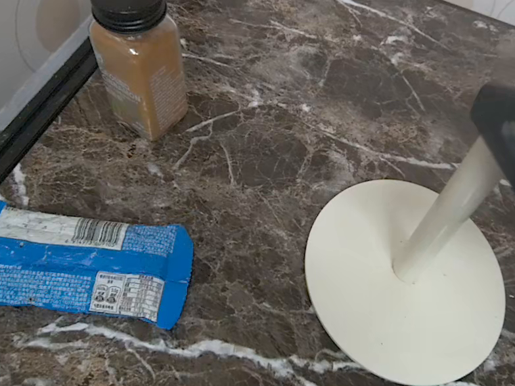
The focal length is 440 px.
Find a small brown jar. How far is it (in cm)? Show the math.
Pixel: (132, 27)
Opposite edges: (99, 64), (178, 40)
Size in pixels = sqrt((178 - 99)^2 + (64 - 40)^2) = 83 px
Actual size ≈ 5.2 cm
Distance from the camera = focal length * actual size / size in pixels = 440 * 5.2 / 83 = 27.6 cm
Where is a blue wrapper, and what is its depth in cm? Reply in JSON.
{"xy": [62, 263], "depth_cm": 26.6}
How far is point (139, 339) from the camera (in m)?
0.262
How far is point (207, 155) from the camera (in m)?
0.336
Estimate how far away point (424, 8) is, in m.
0.473
